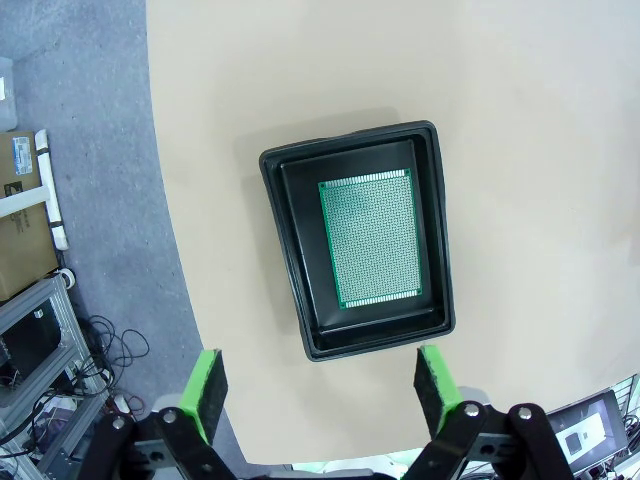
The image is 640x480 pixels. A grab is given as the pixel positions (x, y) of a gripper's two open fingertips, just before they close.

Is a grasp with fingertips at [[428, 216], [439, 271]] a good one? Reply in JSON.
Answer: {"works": false, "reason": "too_narrow"}

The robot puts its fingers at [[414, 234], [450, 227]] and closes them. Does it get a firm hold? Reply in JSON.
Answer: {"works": true}

